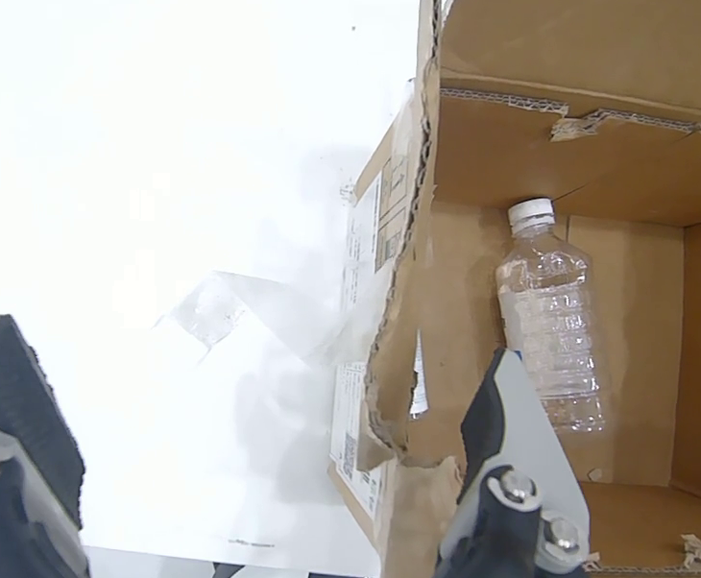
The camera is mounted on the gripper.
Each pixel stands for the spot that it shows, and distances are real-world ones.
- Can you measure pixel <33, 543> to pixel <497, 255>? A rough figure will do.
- About 39 cm, straight-line.
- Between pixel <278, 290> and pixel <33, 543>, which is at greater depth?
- Looks like pixel <278, 290>.
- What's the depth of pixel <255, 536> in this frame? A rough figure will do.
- Pixel <255, 536> sits about 35 cm away.
